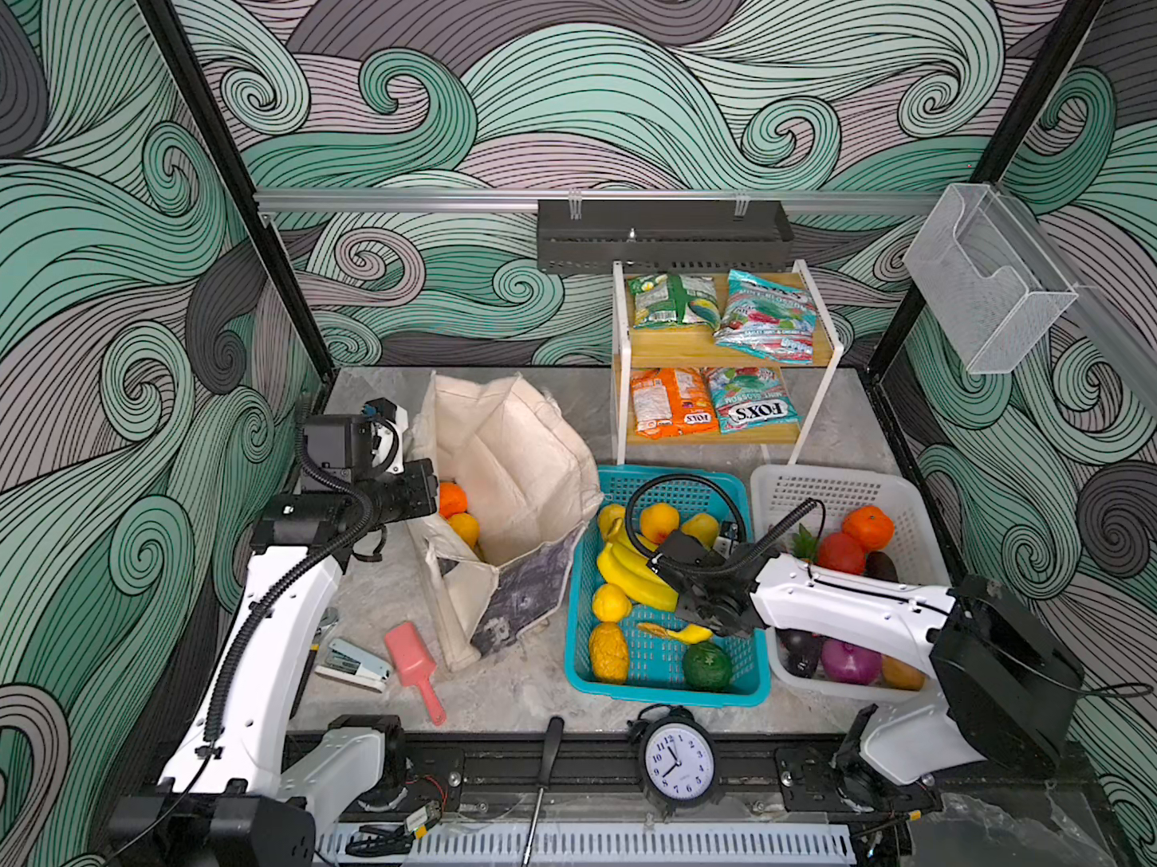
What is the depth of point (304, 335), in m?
1.170
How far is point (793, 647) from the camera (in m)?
0.798
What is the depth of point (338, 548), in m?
0.490
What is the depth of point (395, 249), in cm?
106.6
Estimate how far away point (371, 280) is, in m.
1.115
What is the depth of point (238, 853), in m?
0.366
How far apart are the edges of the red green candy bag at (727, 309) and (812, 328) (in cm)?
11.7
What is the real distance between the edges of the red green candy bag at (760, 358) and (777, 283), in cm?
13.4
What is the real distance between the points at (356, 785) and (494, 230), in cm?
83.1
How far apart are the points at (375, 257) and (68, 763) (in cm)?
82.6
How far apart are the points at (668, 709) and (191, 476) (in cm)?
76.9
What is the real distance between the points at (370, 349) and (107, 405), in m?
0.572
